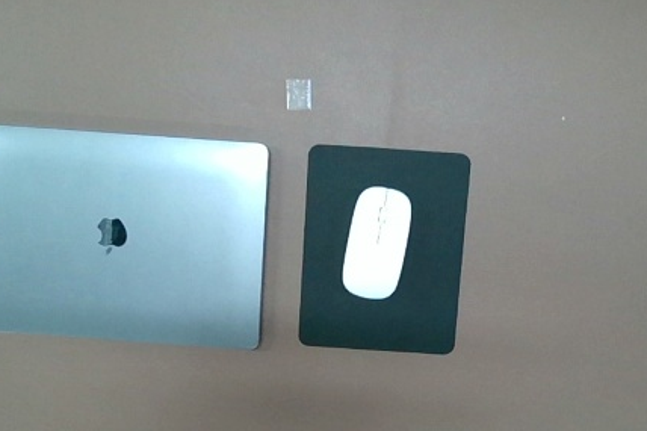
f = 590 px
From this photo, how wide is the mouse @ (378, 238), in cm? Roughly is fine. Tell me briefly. Width-wise, the mouse @ (378, 238) comes in at 6 cm.
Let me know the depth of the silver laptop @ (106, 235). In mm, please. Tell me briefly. The silver laptop @ (106, 235) appears at a camera distance of 593 mm.
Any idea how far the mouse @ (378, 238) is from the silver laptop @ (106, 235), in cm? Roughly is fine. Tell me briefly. The actual distance between the mouse @ (378, 238) and the silver laptop @ (106, 235) is close to 28 cm.
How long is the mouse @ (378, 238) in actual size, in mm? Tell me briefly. The longest measurement of the mouse @ (378, 238) is around 115 mm.
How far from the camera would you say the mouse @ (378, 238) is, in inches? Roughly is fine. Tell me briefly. In camera coordinates, the mouse @ (378, 238) has a depth of 24 in.
